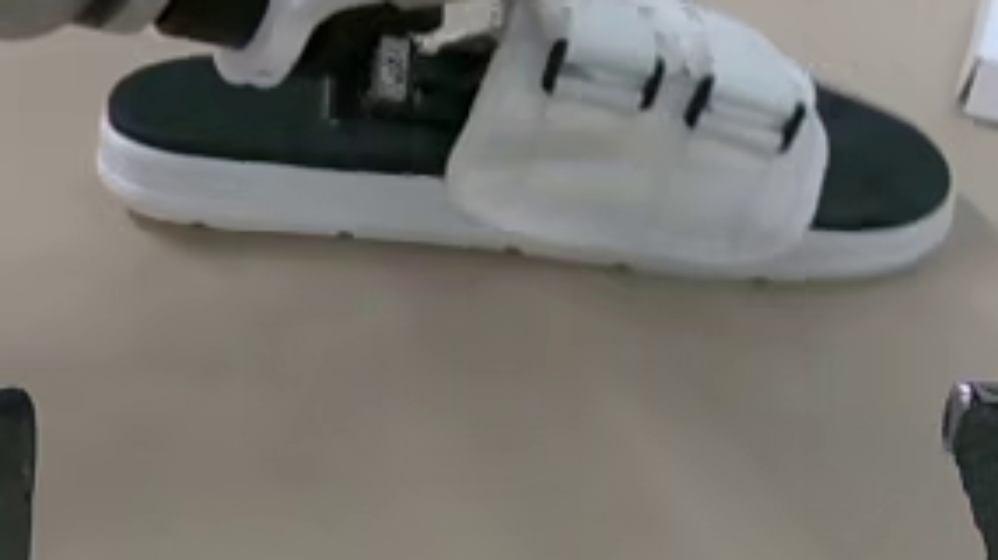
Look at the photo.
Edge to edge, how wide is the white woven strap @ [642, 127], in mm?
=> Best guess: 99 mm.
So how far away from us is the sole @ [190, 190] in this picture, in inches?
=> 15.6 in from the camera.
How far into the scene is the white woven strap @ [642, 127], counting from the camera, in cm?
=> 36.7 cm.
